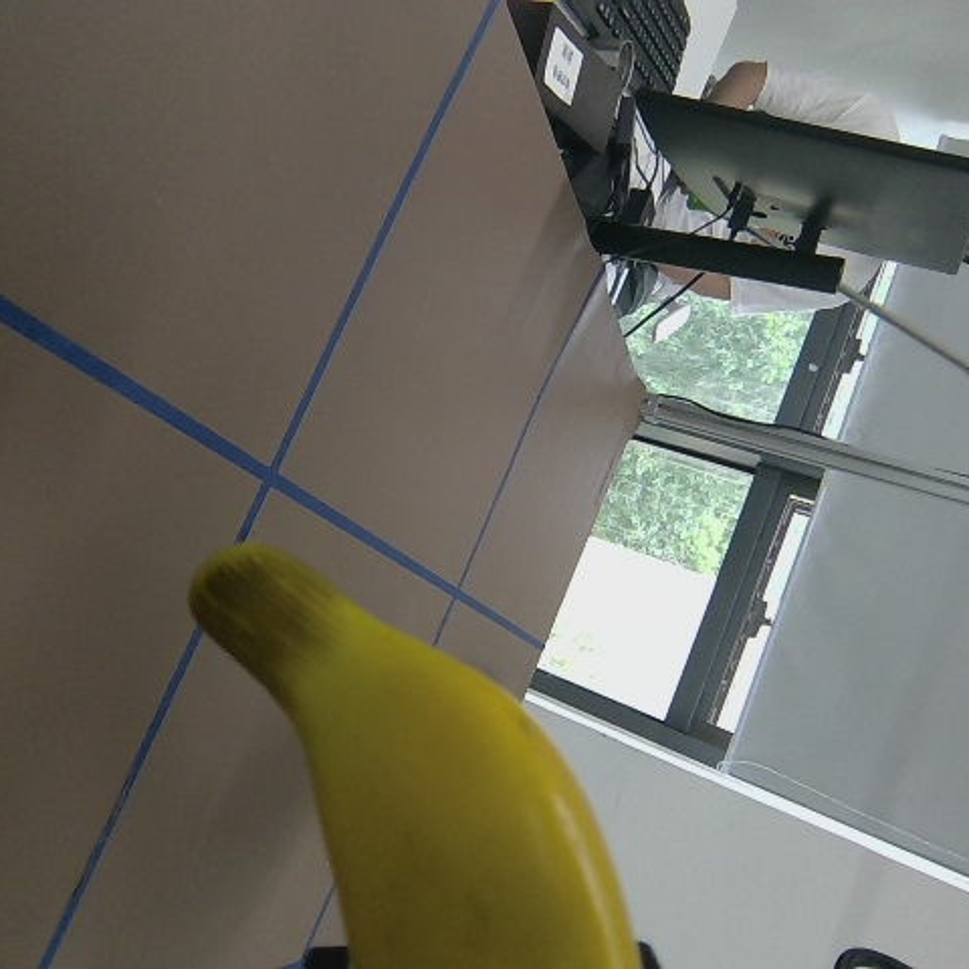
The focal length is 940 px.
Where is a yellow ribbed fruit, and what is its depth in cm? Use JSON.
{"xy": [467, 852], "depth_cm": 11.5}
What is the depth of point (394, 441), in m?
0.765
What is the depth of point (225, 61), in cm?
48.2
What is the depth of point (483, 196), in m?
0.765
